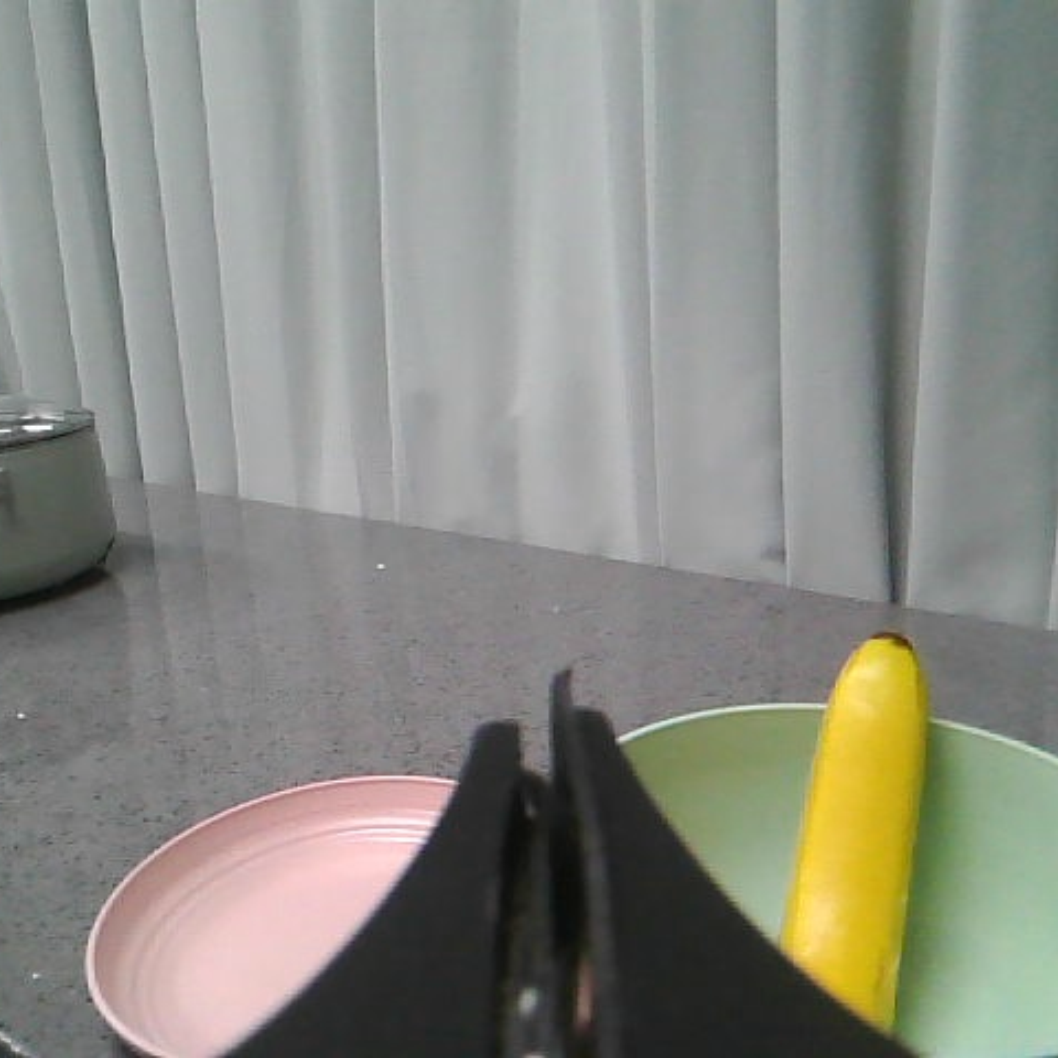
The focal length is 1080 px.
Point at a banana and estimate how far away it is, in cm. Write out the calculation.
Pixel: (847, 902)
Edges: (804, 821), (913, 835)
Size in the image = sqrt((913 - 804)^2 + (835 - 821)^2) = 110 px
Physical size: about 3.7 cm
Distance from the camera = focal length * physical size / size in the image = 1080 * 3.7 / 110 = 36.3 cm
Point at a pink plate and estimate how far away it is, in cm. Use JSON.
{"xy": [219, 926], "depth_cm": 46.9}
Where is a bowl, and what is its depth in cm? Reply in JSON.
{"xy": [1056, 937], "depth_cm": 37.3}
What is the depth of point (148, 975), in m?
0.432
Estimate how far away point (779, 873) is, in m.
0.430
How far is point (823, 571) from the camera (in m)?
0.859
